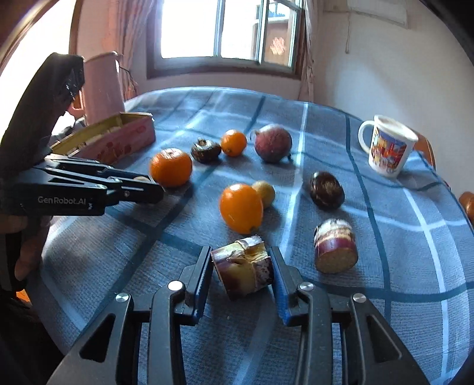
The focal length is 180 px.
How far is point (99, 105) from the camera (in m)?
0.342
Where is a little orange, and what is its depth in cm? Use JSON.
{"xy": [234, 142], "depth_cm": 23.2}
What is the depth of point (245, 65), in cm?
133.7
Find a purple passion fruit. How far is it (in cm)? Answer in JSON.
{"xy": [272, 143], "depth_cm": 21.4}
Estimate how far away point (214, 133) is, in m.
0.303
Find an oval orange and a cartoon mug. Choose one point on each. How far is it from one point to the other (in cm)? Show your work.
Oval orange: at (241, 207), depth ≈ 13.4 cm
Cartoon mug: at (388, 145), depth ≈ 22.2 cm
Difference in the image plane ≈ 27.5 cm
Depth difference = 22.2 − 13.4 = 8.8 cm
Straight-line distance = √(difference in the image plane² + depth difference²) = √(27.5² + 8.8²) = 28.9 cm
